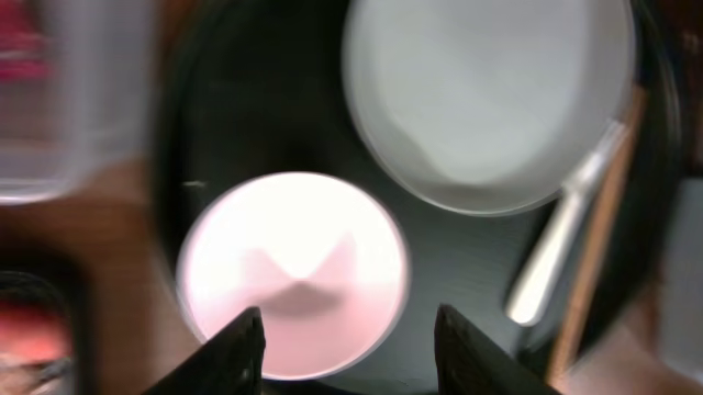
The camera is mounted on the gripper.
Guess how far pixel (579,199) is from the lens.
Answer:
Measured from the camera, pixel (579,199) is 10.4 inches away.
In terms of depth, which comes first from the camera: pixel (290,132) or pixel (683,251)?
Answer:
Of pixel (683,251) and pixel (290,132), the one nearer the lens is pixel (290,132).
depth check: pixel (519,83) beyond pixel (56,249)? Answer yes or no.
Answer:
yes
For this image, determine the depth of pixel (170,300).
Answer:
The camera sees pixel (170,300) at a depth of 8.9 inches.
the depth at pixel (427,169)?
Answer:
The distance between the lens and pixel (427,169) is 9.7 inches.
